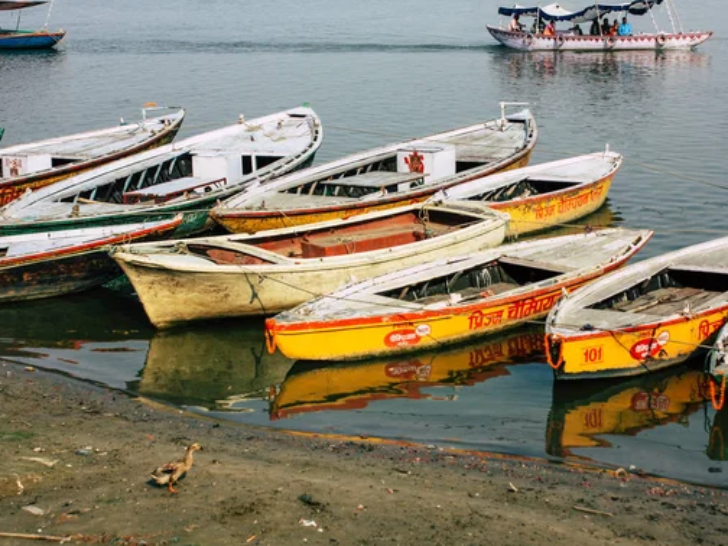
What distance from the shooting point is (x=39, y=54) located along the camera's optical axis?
69.1 metres

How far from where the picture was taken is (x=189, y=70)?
199 feet

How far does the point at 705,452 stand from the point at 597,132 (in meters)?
26.2

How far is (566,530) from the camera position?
10.7 metres

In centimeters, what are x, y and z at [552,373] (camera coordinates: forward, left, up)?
(1686, -306, -163)

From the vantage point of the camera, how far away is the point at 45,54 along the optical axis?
6930 cm

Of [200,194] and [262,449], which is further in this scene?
[200,194]

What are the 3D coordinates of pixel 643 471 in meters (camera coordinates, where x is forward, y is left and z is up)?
(13.52, -3.65, -2.60)

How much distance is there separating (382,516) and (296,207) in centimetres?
1250

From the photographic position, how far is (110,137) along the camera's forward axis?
30.4m

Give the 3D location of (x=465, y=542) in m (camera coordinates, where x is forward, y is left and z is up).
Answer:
(10.35, -1.01, -2.68)

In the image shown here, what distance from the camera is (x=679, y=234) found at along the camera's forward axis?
25370mm

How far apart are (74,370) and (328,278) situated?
465 centimetres

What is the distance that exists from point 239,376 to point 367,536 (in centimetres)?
751

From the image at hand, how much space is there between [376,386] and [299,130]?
1467 centimetres

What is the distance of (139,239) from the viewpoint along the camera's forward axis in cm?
2127

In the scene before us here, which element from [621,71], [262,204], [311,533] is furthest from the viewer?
[621,71]

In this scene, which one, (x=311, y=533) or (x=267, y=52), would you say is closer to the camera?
(x=311, y=533)

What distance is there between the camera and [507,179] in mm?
25719

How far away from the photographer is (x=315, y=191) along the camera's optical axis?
82.2ft

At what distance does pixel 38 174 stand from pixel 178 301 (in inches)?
371

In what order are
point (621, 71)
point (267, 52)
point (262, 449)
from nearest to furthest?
point (262, 449)
point (621, 71)
point (267, 52)

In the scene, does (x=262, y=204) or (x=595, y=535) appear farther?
(x=262, y=204)
